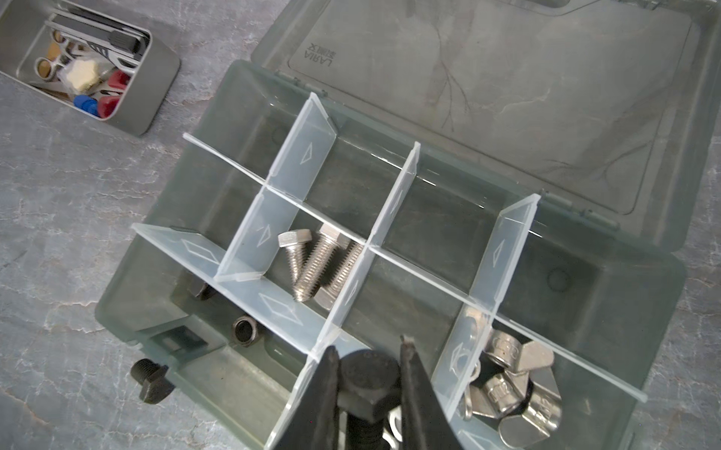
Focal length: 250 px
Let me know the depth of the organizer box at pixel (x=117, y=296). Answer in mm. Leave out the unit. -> 177
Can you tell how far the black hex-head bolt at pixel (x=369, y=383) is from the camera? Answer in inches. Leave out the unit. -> 3
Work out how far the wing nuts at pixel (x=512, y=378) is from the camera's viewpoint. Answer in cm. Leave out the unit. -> 16
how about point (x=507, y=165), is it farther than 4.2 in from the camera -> Yes
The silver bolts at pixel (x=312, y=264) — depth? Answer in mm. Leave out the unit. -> 177
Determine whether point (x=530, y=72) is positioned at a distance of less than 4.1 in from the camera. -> No
